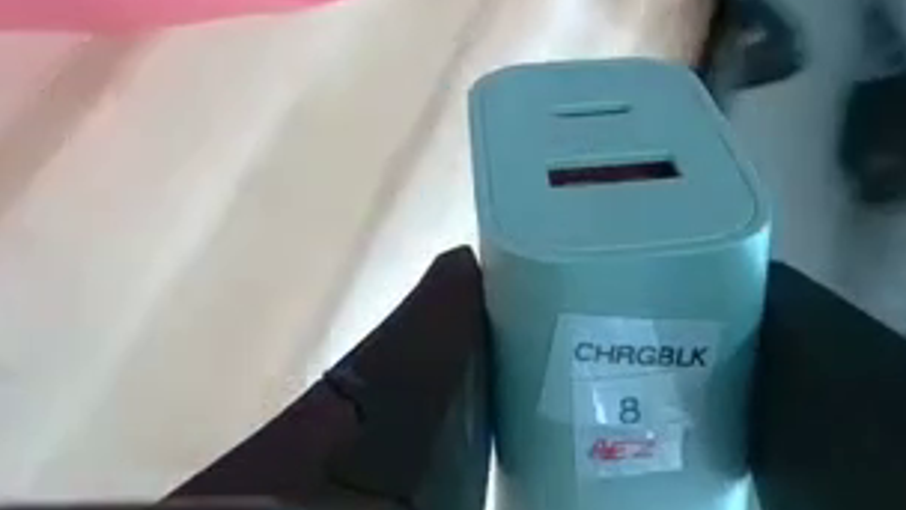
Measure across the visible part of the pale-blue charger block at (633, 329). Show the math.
Physical size: about 2.4 cm
Opposite edges: (491, 341), (762, 319)
Size in pixels = sqrt((762 - 491)^2 + (341 - 319)^2) = 272 px
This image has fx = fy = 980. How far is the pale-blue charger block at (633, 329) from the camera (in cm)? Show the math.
Depth = focal length * physical size / size in pixels = 980 * 2.4 / 272 = 8.6 cm
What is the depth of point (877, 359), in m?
0.08
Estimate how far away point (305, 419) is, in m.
0.07
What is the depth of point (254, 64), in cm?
28.0
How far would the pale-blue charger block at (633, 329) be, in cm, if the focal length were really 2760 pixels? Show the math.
Depth = focal length * physical size / size in pixels = 2760 * 2.4 / 272 = 24.4 cm
